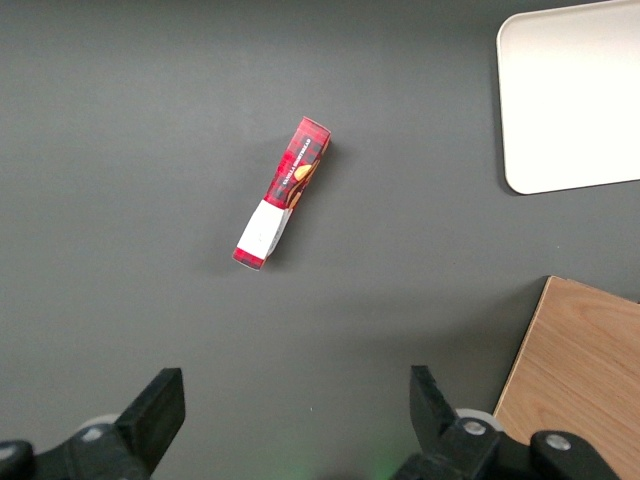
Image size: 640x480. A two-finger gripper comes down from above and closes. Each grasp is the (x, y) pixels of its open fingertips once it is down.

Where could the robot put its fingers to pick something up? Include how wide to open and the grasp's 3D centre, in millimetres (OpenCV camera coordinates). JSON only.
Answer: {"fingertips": [[263, 186], [298, 205]], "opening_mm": 56, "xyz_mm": [-58, -69, 542]}

